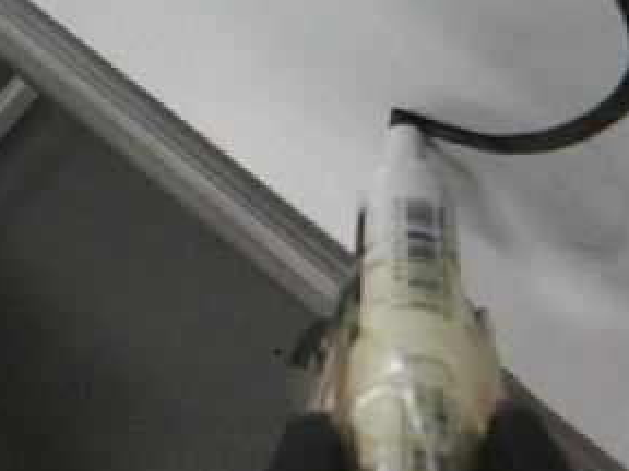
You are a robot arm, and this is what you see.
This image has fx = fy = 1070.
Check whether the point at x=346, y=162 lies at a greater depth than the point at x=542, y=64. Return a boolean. True
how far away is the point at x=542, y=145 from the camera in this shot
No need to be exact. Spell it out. Sixteen centimetres.
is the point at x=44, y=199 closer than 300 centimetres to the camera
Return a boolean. True
